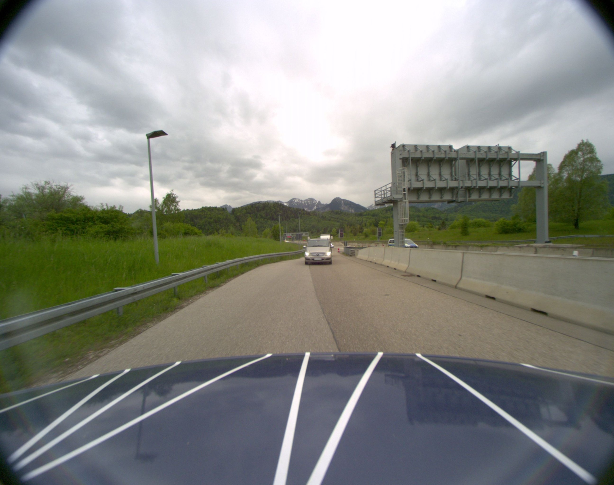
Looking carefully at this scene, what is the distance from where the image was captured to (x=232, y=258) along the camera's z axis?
1616cm

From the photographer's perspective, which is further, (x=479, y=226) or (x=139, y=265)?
(x=479, y=226)

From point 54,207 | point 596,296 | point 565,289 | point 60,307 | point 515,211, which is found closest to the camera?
point 596,296

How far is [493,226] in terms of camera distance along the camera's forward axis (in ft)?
190

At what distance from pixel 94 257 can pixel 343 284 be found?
9.26 metres

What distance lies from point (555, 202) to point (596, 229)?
21.7 ft

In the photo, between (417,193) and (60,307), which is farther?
(417,193)

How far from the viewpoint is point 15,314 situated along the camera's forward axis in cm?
421

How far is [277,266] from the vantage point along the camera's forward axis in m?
15.0

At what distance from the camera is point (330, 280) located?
29.7 ft

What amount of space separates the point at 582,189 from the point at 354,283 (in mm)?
50521

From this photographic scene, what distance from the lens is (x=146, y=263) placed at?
844cm

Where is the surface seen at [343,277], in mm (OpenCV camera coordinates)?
(1628, 1498, 9882)

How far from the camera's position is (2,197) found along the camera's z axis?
1218 cm

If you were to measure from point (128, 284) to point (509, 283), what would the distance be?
10644 mm

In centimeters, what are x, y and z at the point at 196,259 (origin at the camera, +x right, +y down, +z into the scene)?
(-678, 90, 1314)

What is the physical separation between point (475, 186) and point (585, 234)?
109ft

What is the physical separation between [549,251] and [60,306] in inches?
1207

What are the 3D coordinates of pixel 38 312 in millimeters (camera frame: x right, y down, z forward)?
(-5659, 1414, 4520)

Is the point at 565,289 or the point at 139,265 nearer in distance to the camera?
the point at 565,289

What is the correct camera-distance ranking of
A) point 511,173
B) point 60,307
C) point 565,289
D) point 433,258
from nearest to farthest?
point 565,289, point 60,307, point 433,258, point 511,173

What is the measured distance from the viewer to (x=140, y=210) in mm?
54860

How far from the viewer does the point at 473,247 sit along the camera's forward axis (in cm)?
2656
